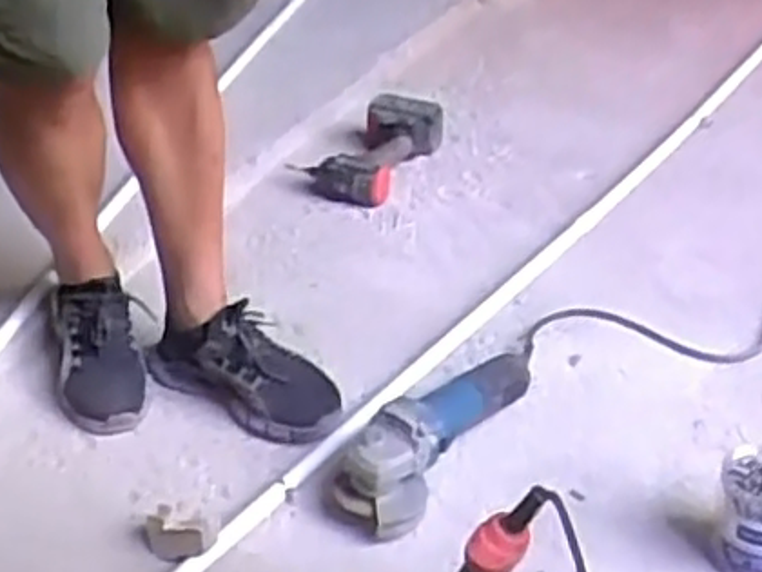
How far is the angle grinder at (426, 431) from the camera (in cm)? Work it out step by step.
Edge pixels: (523, 354), (375, 538)
Real size ≈ 26.0 cm
Size in pixels = √((523 - 375)² + (538 - 354)²) = 236 px
Focal length ≈ 1060 px
Distance from the camera = focal length · real size / size in pixels = 1060 · 26.0 / 236 = 116.8 cm
